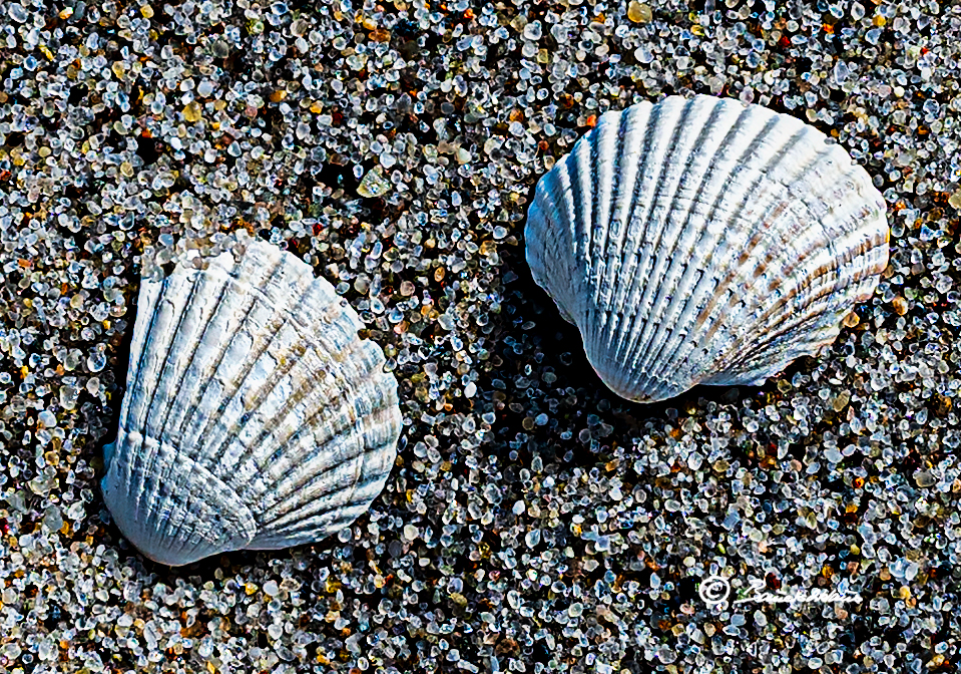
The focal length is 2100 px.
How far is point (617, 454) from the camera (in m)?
0.109
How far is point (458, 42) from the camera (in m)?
0.109
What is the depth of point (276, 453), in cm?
10.6
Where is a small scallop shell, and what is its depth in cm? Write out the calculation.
Pixel: (703, 243)
Endpoints: (529, 258), (887, 231)
Size in the image = sqrt((887 - 529)^2 + (258 - 231)^2) = 359 px
Real size: about 1.8 cm
Depth = focal length * real size / size in the image = 2100 * 1.8 / 359 = 10.5 cm
